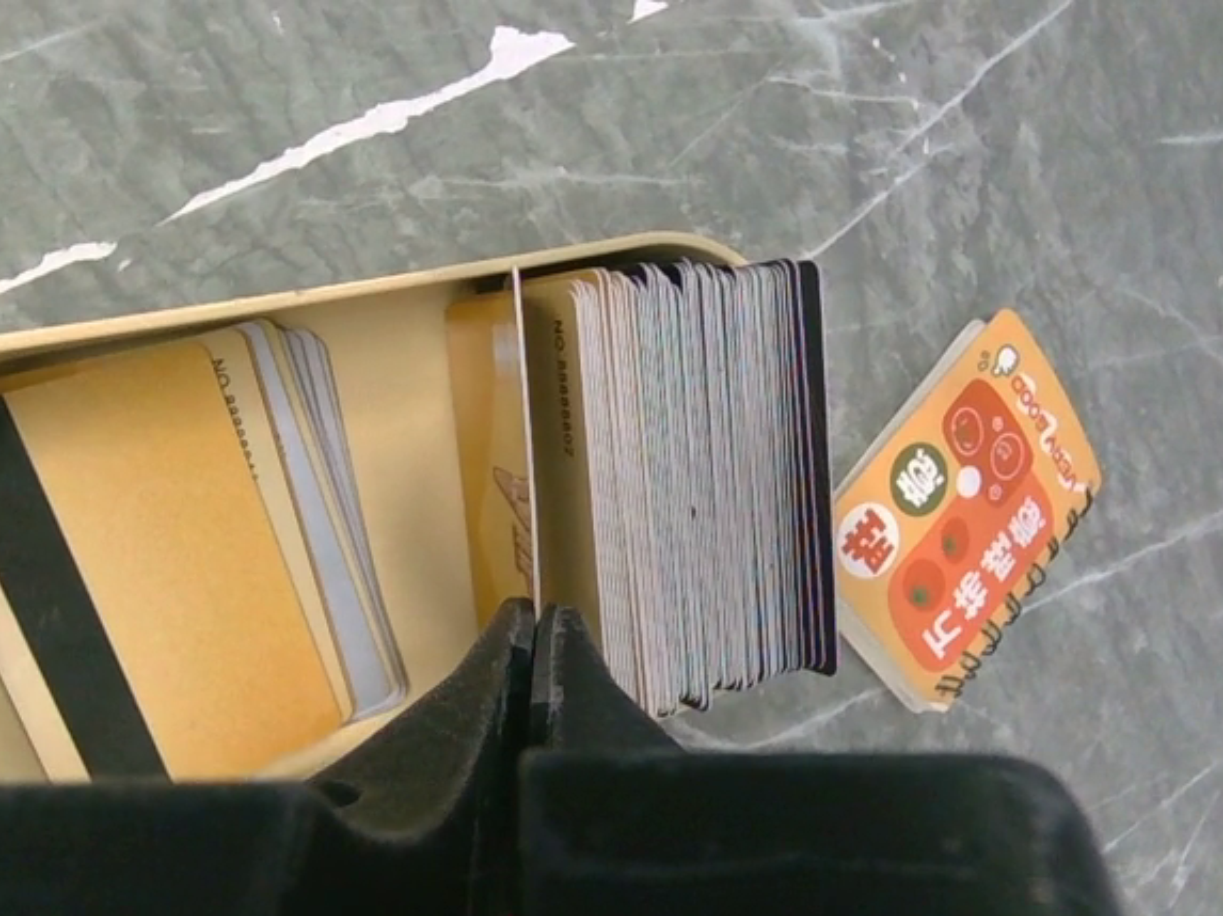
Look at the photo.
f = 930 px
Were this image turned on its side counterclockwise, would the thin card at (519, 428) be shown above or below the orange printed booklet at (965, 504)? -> Below.
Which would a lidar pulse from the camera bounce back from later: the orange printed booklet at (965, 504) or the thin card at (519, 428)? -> The orange printed booklet.
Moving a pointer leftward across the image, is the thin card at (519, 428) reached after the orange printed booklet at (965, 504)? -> Yes.
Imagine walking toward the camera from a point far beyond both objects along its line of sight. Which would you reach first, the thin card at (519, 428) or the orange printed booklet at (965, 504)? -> The orange printed booklet.
